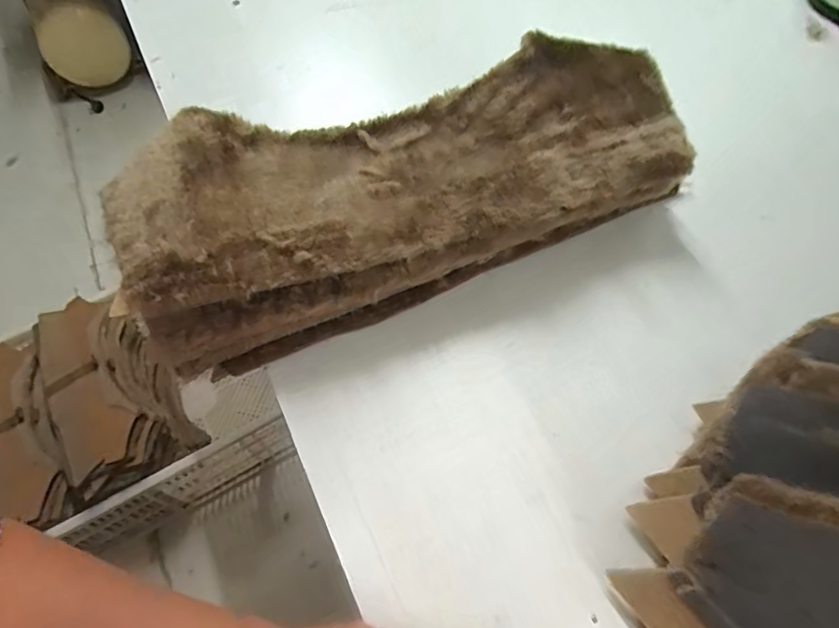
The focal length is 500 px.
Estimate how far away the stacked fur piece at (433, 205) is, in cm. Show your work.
Edge pixels: (120, 276), (661, 71)
Real span ≈ 37.0 cm
Apparent span = √((661 − 120)² + (276 − 71)²) = 579 px
Depth = focal length × real span ÷ apparent span = 500 × 37.0 ÷ 579 = 32.0 cm
